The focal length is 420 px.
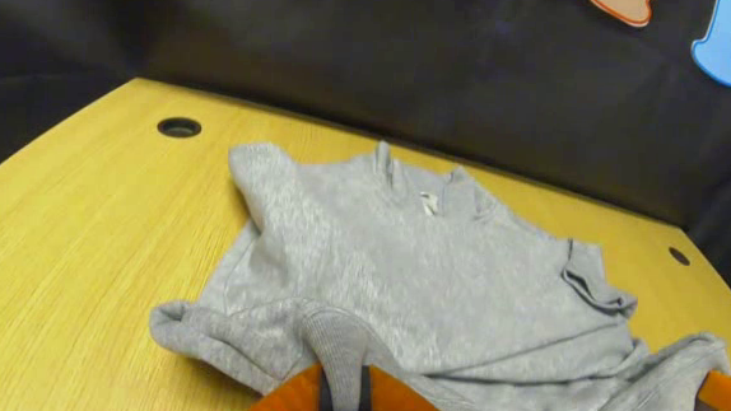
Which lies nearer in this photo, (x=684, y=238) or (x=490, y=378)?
(x=490, y=378)

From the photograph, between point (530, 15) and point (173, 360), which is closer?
point (173, 360)

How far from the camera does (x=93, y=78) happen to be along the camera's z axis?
0.459 m

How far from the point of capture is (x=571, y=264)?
38.4cm

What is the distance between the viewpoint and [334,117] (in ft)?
1.752

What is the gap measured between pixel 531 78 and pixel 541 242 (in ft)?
0.835

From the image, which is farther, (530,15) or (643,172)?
(643,172)

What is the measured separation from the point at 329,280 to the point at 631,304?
0.304 meters

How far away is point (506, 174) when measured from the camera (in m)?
0.589

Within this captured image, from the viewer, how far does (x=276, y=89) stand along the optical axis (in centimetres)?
50.7

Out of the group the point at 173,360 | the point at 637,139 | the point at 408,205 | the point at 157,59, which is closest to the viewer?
the point at 173,360

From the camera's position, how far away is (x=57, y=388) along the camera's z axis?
155 millimetres

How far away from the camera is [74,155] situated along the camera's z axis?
0.332 m

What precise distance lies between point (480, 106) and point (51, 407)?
0.567 metres

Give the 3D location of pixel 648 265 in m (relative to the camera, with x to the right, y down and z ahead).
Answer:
(0.425, 0.101, 0.498)

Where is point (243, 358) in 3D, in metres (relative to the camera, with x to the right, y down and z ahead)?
(-0.054, 0.078, 0.166)

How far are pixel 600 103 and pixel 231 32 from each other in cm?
52.3

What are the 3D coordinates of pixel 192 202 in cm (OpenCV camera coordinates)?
(-14.9, -0.3, 33.1)

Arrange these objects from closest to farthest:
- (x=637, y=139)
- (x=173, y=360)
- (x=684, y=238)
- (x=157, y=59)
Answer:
1. (x=173, y=360)
2. (x=157, y=59)
3. (x=637, y=139)
4. (x=684, y=238)

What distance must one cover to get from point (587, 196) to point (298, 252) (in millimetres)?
559

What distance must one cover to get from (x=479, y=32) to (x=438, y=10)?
0.199 ft

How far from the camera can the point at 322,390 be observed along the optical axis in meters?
0.115

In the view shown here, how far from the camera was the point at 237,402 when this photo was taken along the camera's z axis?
19.5 cm
